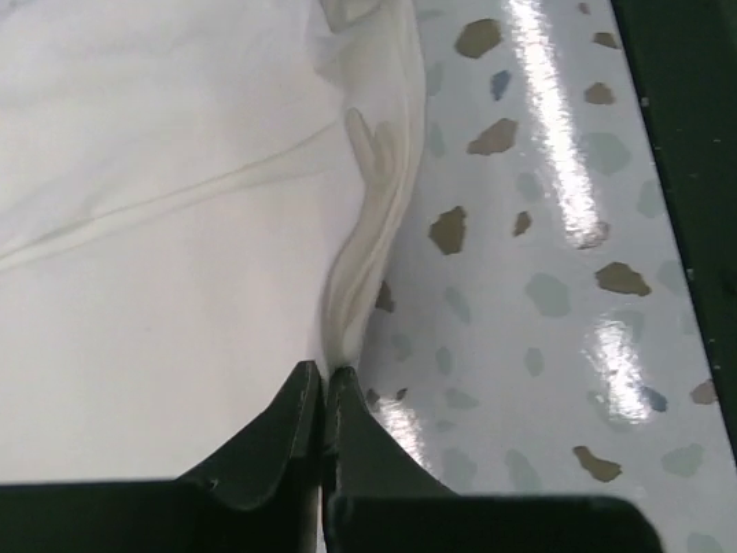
How much farther from the viewer is point (x=231, y=266) than point (x=653, y=163)?
(A) 58 millimetres
(B) 34 millimetres
B
Does point (x=493, y=28) fall at a range of less than 290 millimetres from the camera?
(A) Yes
(B) No
A
Is point (x=238, y=70) out past 100 millimetres from the camera?
(A) No
(B) Yes
B
Determine whether point (x=34, y=106) is located at a distance greater than 160 millimetres from the camera.
(A) Yes
(B) No
A
How far is point (x=402, y=216) from where the picture was taken?
(A) 221 millimetres
(B) 104 millimetres
A
From the camera, how far is point (x=54, y=413)?
(A) 132 millimetres
(B) 259 millimetres
B
